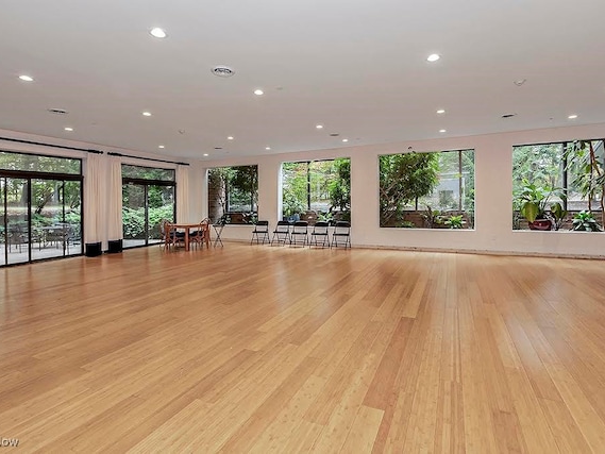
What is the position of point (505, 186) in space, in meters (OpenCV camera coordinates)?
(4.81, -0.96, 8.17)

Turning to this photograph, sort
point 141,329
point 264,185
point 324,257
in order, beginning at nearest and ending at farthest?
point 141,329
point 324,257
point 264,185

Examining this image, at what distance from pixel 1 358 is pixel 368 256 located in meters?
6.66

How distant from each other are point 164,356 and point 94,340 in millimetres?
803

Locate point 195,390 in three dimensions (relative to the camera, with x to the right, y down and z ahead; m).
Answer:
(-0.69, 1.05, 2.19)

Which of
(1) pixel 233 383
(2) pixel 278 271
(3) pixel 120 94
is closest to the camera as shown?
(1) pixel 233 383

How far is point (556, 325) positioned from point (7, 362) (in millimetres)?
4766

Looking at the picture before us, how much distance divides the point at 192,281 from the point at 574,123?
8.27 m

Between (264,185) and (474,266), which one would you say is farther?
(264,185)

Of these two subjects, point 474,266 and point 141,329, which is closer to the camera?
point 141,329

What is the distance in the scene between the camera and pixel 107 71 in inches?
166

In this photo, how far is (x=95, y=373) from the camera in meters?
2.40

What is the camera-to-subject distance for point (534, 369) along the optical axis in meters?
2.47

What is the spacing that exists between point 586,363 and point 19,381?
4022 mm

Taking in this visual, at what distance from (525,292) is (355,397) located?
369 centimetres

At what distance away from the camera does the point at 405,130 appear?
761cm

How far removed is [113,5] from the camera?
2868 millimetres

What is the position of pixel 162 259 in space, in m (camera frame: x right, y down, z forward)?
(-3.17, 0.75, 7.72)

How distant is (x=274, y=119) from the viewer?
659 cm

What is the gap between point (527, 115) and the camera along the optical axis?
6496 millimetres

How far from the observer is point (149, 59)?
3893 millimetres

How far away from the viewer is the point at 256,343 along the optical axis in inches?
116
